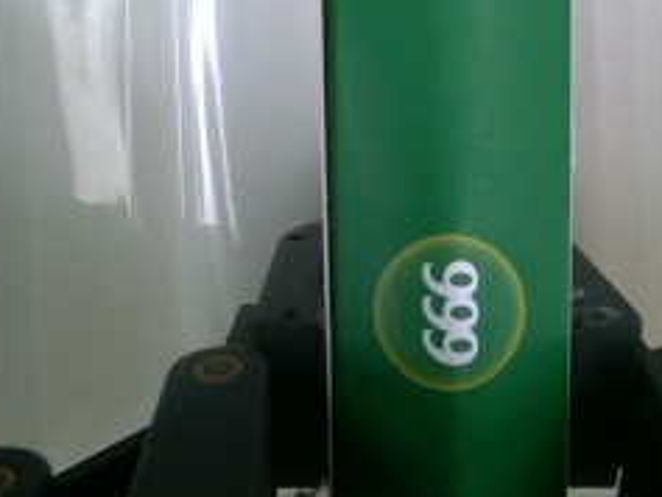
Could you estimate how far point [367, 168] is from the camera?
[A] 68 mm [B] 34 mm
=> A
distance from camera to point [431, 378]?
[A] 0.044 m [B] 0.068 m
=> B
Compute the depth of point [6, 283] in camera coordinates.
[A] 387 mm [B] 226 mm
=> B
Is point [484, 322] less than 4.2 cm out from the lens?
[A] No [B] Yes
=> A
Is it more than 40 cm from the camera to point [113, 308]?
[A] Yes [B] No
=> B
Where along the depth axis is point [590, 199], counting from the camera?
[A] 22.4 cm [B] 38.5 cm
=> A
